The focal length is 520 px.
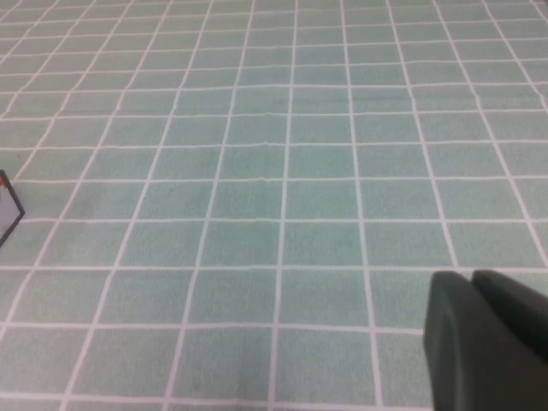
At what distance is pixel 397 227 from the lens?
12.79 inches

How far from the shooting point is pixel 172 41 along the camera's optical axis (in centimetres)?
55.5

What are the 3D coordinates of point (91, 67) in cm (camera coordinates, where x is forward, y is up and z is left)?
(52.5, 15.0, 18.2)

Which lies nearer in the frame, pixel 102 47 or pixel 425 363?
pixel 425 363

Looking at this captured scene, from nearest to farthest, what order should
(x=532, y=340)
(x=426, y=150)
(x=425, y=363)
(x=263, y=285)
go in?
1. (x=532, y=340)
2. (x=425, y=363)
3. (x=263, y=285)
4. (x=426, y=150)

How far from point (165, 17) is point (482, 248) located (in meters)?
0.46

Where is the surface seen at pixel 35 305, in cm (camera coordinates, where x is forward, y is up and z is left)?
(30.1, -5.1, 13.6)

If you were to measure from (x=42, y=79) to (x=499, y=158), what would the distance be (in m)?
0.42

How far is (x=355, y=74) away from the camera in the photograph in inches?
18.58

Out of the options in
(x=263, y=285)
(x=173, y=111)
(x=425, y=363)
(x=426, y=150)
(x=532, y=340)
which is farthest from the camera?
(x=173, y=111)

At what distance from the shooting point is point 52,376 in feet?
0.87

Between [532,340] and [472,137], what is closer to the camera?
[532,340]

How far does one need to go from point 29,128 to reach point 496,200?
1.229 feet

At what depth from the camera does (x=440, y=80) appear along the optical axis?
453 millimetres

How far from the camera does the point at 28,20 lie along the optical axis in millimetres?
632

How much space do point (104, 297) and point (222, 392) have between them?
96 mm

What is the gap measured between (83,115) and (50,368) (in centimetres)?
25.5

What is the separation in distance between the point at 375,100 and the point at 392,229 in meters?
0.15

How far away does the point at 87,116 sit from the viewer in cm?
45.3

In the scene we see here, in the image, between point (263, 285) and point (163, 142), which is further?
point (163, 142)

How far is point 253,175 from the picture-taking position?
37.5 centimetres

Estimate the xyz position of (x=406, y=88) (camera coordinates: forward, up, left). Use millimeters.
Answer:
(446, 109, -115)

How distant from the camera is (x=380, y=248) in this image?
31.3 cm
